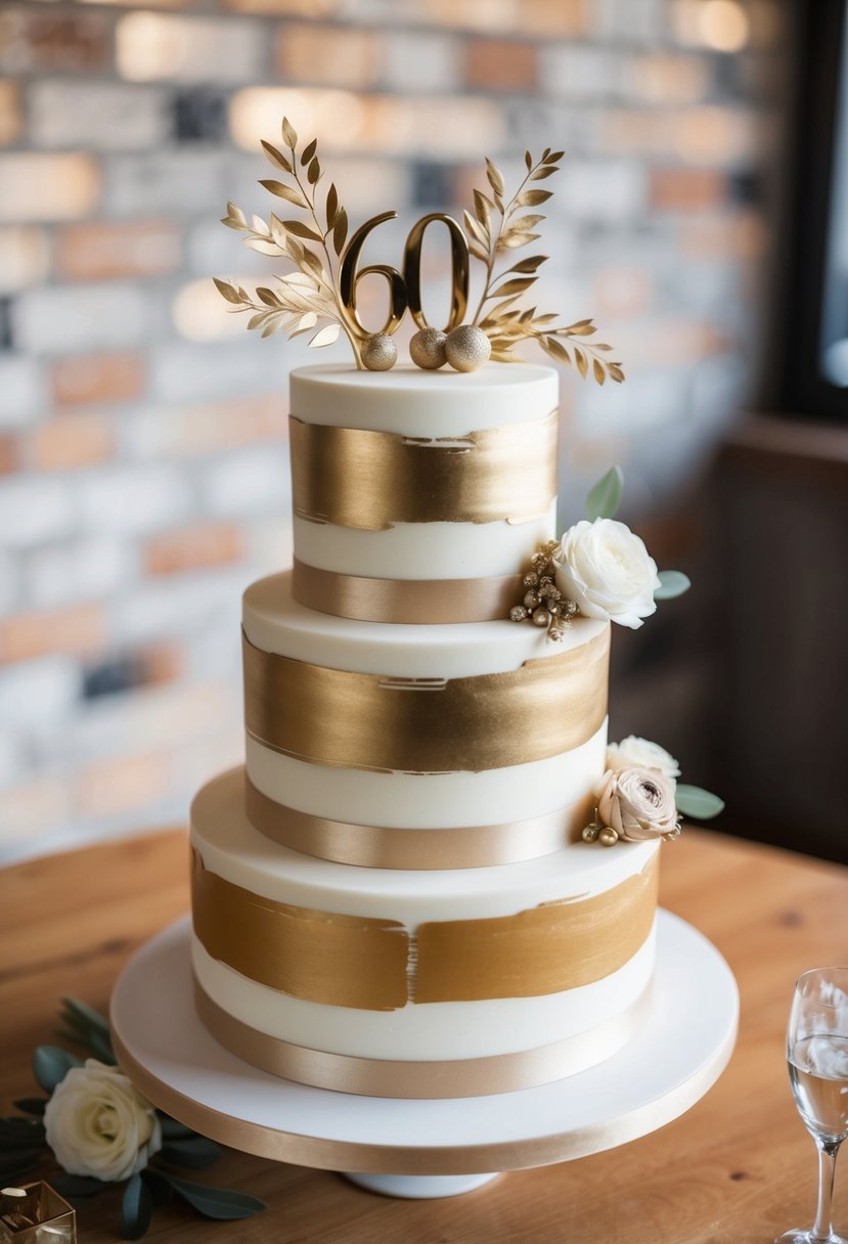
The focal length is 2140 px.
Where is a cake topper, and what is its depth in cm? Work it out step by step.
Position in the image: (341, 274)
Endpoints: (221, 222), (610, 349)
Span in the image = √((610 - 221)² + (349 - 222)²) = 409 px
Actual span ≈ 22.3 cm
Distance = focal length · actual span / span in the image = 2140 · 22.3 / 409 = 116.7 cm
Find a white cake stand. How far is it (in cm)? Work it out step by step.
Position in the image: (429, 1126)
Endpoints: (140, 1086), (717, 1076)
Span in the image = √((717 - 140)² + (1086 - 1076)²) = 577 px
Actual span ≈ 30.7 cm
Distance = focal length · actual span / span in the image = 2140 · 30.7 / 577 = 113.9 cm
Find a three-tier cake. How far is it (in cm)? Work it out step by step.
Position in the image: (420, 767)
Endpoints: (415, 369), (420, 1096)
Span in the image = √((420 - 415)² + (1096 - 369)²) = 727 px
Actual span ≈ 38.9 cm
Distance = focal length · actual span / span in the image = 2140 · 38.9 / 727 = 114.5 cm
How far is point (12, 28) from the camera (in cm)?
171.4
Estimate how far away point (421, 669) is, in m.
1.122
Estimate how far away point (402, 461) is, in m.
1.126
